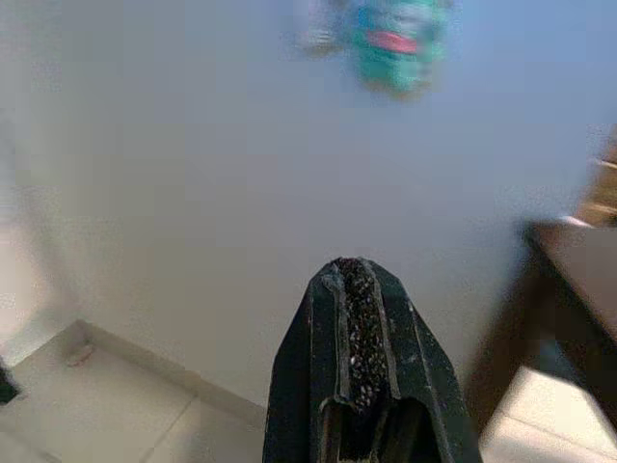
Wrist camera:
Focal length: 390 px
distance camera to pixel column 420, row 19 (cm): 38.2
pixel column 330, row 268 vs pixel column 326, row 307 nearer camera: pixel column 326, row 307
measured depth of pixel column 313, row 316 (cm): 8.0
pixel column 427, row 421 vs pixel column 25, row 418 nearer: pixel column 427, row 421
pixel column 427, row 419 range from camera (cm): 6.6
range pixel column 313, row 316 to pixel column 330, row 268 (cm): 3.1
